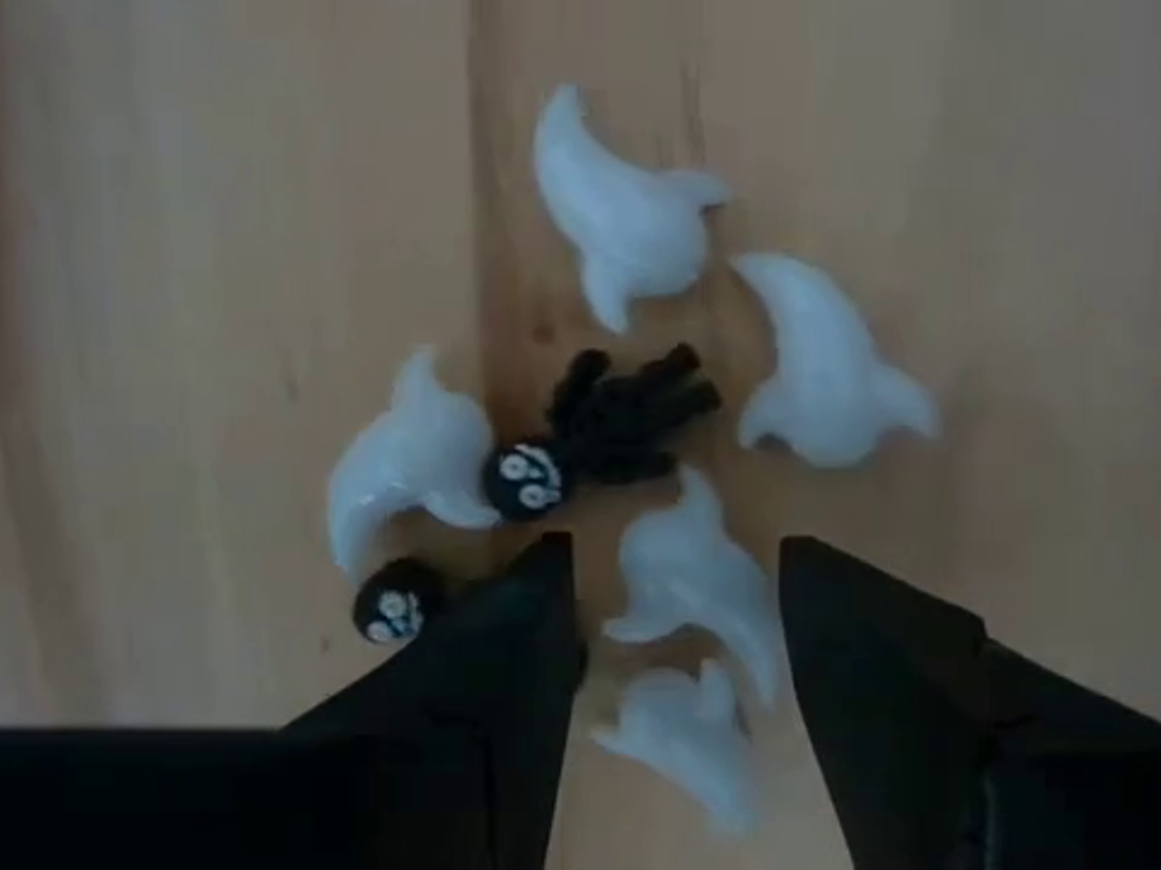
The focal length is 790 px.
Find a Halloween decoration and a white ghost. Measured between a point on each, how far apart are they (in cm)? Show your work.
Halloween decoration: at (610, 414), depth ≈ 11.1 cm
White ghost: at (627, 206), depth ≈ 10.9 cm
Difference across the image ≈ 2.9 cm
Depth difference = 11.1 − 10.9 = 0.2 cm
Total distance = √(difference across the image² + depth difference²) = √(2.9² + 0.2²) = 2.9 cm
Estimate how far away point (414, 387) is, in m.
0.12
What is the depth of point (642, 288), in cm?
11.2
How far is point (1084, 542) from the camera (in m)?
0.12
